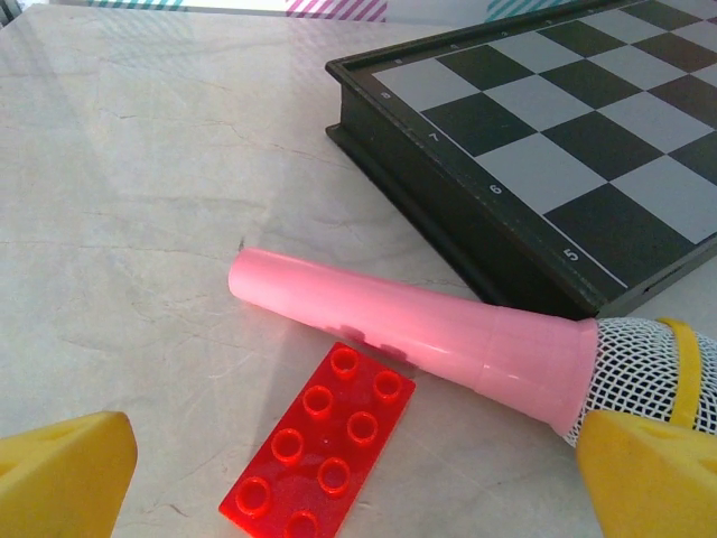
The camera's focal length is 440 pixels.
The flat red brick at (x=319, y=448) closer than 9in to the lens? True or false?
True.
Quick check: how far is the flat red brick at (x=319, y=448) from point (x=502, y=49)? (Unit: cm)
~24cm.
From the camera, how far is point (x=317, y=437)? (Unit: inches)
~5in.
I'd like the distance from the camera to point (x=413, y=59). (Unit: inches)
~10in.
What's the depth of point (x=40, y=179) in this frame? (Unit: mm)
~230mm.
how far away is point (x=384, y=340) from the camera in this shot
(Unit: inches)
~6in.
